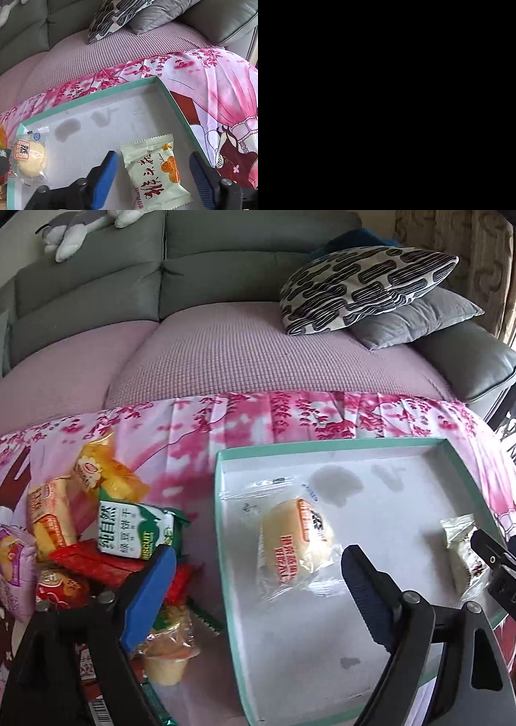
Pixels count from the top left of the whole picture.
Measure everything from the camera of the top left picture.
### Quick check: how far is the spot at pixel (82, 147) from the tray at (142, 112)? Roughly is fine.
0.11 m.

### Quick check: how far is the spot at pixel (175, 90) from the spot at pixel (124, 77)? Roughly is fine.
0.12 m.

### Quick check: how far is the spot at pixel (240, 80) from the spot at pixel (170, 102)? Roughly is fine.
0.18 m.

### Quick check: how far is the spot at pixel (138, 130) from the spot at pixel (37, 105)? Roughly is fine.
0.29 m.

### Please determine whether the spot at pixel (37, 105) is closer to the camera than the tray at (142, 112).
No.

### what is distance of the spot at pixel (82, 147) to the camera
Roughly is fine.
0.20 m.

